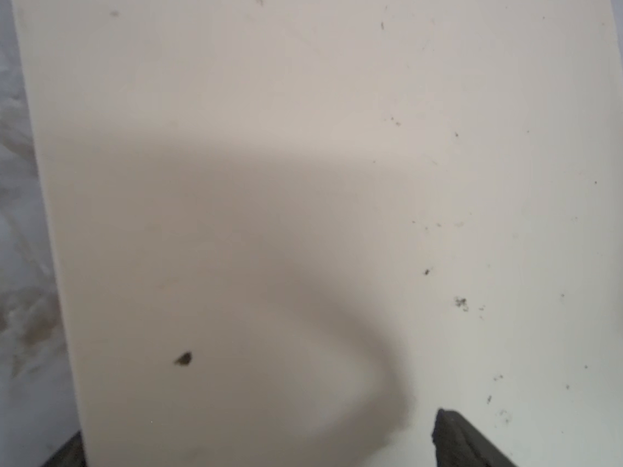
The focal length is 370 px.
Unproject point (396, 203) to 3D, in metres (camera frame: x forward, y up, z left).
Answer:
(0.117, 0.008, -0.026)

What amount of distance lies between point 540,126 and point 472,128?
0.130 ft

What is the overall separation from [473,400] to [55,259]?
5.25 inches

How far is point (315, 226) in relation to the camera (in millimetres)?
105

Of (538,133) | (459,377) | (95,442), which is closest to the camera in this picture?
(95,442)

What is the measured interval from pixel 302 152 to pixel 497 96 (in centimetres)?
8.6

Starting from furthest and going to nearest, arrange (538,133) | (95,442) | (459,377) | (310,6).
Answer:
1. (538,133)
2. (459,377)
3. (310,6)
4. (95,442)

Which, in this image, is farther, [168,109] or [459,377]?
[459,377]

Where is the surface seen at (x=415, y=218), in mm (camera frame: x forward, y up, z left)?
(120, 4, -32)

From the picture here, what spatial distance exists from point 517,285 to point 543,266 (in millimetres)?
16

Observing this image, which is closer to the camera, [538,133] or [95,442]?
[95,442]

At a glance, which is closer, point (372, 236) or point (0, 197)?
point (0, 197)

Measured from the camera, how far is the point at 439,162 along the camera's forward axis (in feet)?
0.41

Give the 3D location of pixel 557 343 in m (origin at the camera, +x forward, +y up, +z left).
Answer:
(0.151, -0.039, -0.093)

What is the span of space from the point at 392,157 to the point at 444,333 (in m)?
0.06

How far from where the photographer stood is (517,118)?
0.485 feet

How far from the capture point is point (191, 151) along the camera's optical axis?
91 mm

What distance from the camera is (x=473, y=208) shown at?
13.3 centimetres

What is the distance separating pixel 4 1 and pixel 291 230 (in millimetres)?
92

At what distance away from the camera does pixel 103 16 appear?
0.286ft

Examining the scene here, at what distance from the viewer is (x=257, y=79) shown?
3.85 inches

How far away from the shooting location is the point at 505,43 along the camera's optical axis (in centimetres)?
14.8

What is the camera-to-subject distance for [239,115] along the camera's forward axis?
0.10 meters
